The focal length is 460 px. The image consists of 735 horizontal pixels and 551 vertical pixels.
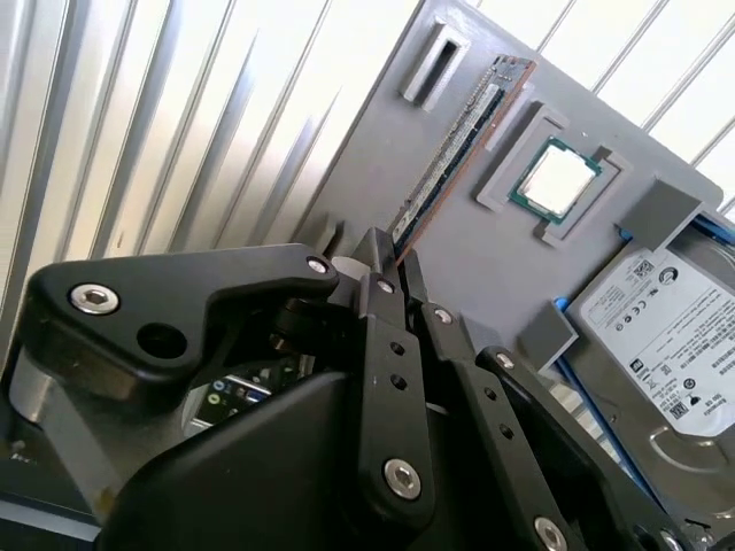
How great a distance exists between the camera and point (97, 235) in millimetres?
268

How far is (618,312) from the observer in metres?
0.25

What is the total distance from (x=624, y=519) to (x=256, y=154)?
22.7cm

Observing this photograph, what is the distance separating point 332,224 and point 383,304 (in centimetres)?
15.1

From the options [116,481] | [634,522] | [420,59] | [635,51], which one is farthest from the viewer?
[635,51]

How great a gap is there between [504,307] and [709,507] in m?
0.14

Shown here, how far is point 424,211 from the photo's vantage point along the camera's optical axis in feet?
0.48

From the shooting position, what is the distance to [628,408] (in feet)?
0.73

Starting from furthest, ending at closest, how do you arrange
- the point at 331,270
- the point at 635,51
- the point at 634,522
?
the point at 635,51 > the point at 331,270 > the point at 634,522

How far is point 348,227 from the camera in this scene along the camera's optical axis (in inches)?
10.34

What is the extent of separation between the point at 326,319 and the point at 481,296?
19.7 cm

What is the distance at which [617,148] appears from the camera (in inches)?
9.67

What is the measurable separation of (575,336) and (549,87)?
13.8cm

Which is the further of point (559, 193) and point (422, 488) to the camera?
point (559, 193)

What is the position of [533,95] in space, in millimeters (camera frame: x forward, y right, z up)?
(230, 85, 91)

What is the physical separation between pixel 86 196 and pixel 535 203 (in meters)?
0.25

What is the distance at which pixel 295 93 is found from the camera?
0.23 meters

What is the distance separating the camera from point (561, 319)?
0.898ft

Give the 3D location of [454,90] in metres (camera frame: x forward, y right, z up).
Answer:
(0.229, 0.045, 0.094)

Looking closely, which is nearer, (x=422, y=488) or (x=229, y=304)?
(x=422, y=488)

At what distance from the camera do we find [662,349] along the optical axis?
0.22 meters

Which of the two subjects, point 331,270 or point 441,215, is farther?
point 441,215

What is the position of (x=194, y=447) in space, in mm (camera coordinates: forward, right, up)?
(60, -23, -23)
